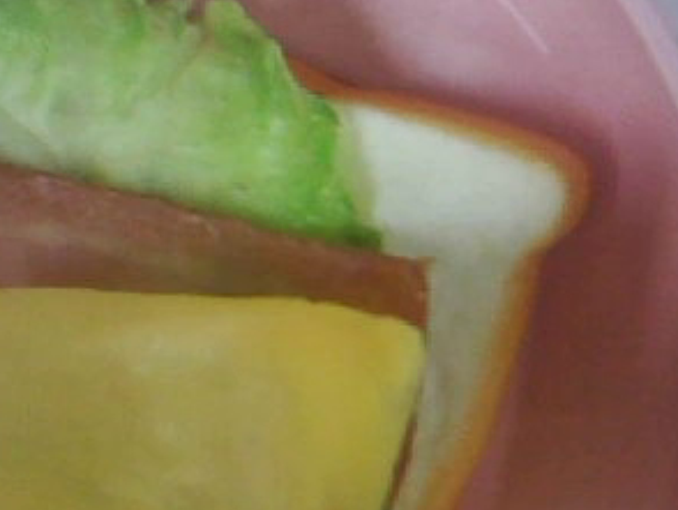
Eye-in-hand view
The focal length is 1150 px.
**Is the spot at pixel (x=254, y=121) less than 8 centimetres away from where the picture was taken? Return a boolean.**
False

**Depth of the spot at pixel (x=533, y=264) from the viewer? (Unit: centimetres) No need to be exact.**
That's 15 centimetres.

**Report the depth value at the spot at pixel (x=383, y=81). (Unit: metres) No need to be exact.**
About 0.17 metres.

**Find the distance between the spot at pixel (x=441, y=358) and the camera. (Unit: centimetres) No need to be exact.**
15 centimetres or so.

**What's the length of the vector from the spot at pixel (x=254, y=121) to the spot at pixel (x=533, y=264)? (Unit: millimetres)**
roughly 41 millimetres

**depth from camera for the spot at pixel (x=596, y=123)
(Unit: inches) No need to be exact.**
Looks like 6 inches.

